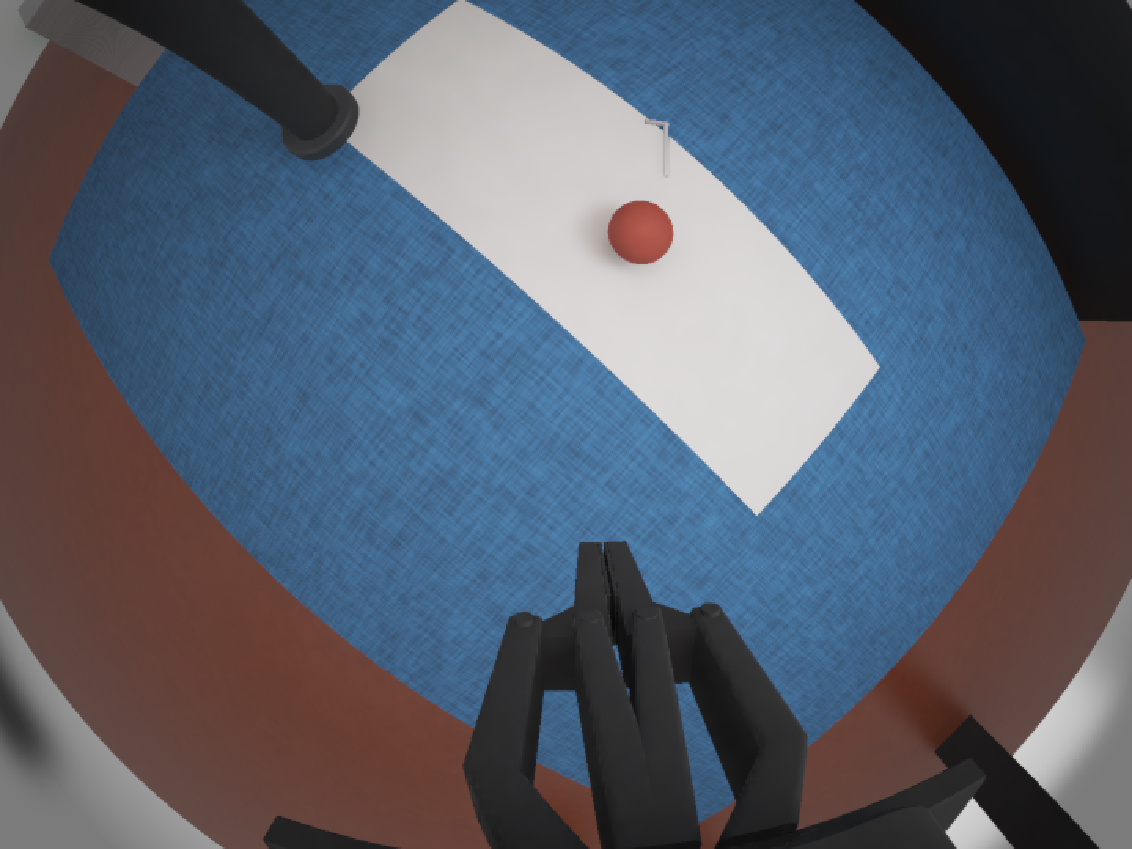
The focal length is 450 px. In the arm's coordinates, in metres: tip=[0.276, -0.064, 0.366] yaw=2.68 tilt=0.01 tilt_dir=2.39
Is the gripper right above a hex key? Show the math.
Hex key: at (665, 142)
Where the gripper would land: (577, 432)
Gap right in the image ≈ 0.092 m
Gap up in the image ≈ 0.282 m
Image right, in the arm's axes = (cos(yaw), sin(yaw)) = (cos(2.68), sin(2.68)) = (-0.895, 0.445)
Image up, in the arm's axes = (-sin(yaw), cos(yaw)) = (-0.445, -0.895)
Move = gap right * image right + gap up * image up = 0.092 * (-0.895, 0.445) + 0.282 * (-0.445, -0.895) = (-0.208, -0.211) m
New position = tip + move = (0.276, -0.064) + (-0.208, -0.211) = (0.068, -0.275) m
Length of the move = sqrt((-0.208)^2 + (-0.211)^2) = 0.296 m
Lined up (within 0.02 m)? 0.296 >= 0.02, so no
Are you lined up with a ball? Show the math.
Ball: at (640, 231)
Where the gripper would land: (577, 432)
Gap right in the image ≈ 0.053 m
Gap up in the image ≈ 0.170 m
Image right, in the arm's axes = (cos(yaw), sin(yaw)) = (cos(2.68), sin(2.68)) = (-0.895, 0.445)
Image up, in the arm's axes = (-sin(yaw), cos(yaw)) = (-0.445, -0.895)
Move = gap right * image right + gap up * image up = 0.053 * (-0.895, 0.445) + 0.170 * (-0.445, -0.895) = (-0.123, -0.129) m
New position = tip + move = (0.276, -0.064) + (-0.123, -0.129) = (0.153, -0.193) m
Length of the move = sqrt((-0.123)^2 + (-0.129)^2) = 0.178 m
Lined up (within 0.02 m)? 0.178 >= 0.02, so no
